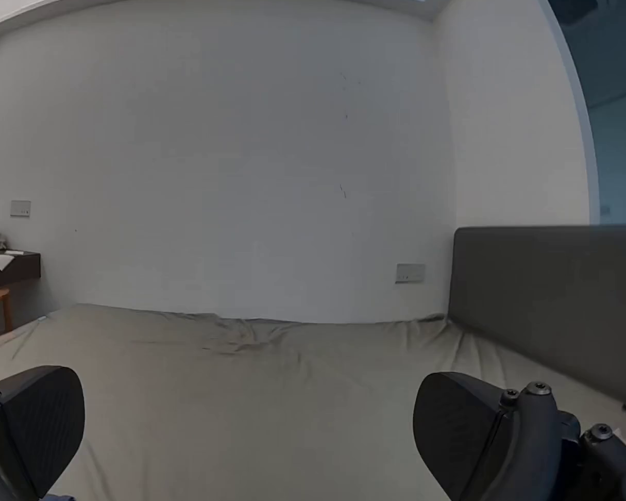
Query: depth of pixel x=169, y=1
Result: 116.6 centimeters.
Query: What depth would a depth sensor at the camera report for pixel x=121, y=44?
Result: 113.4 centimeters.
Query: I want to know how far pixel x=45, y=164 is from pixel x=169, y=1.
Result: 123.5 centimeters.
